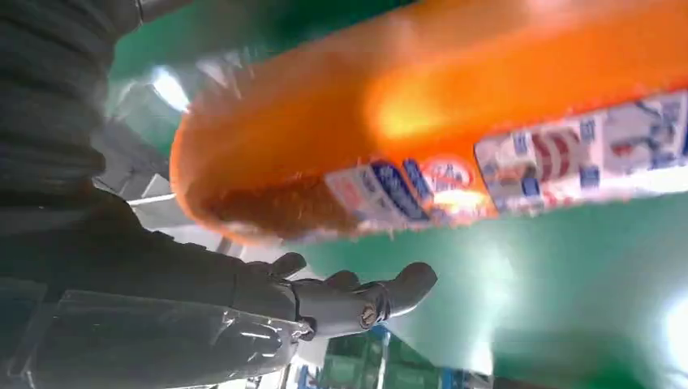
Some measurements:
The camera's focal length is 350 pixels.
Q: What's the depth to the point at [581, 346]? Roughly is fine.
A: ~39 cm.
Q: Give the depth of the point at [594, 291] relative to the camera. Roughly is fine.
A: ~26 cm.
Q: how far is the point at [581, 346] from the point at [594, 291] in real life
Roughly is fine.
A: ~18 cm.
